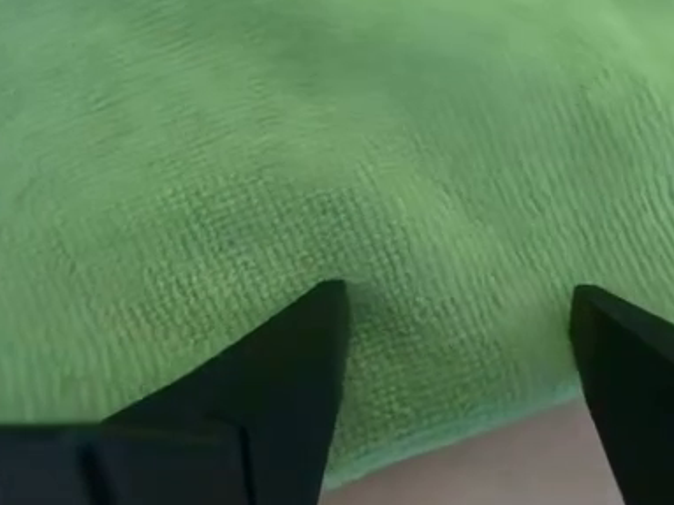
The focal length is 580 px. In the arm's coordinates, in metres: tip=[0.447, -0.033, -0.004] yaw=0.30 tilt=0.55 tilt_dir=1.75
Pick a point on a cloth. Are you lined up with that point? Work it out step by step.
Cloth: at (377, 83)
Where the gripper would land: (464, 321)
Error right in the image ≈ -0.017 m
Error up in the image ≈ 0.048 m
Image right, in the arm's axes = (cos(yaw), sin(yaw)) = (cos(0.30), sin(0.30)) = (0.955, 0.296)
Image up, in the arm's axes = (-sin(yaw), cos(yaw)) = (-0.296, 0.955)
Move = error right × image right + error up × image up = -0.017 × (0.955, 0.296) + 0.048 × (-0.296, 0.955) = (-0.030, 0.041) m
Goal = tip + move = (0.447, -0.033) + (-0.030, 0.041) = (0.417, 0.008) m
Distance to move = √((-0.030)² + 0.041²) = 0.051 m
Lined up (within 0.02 m)? 0.051 ≥ 0.02, so no
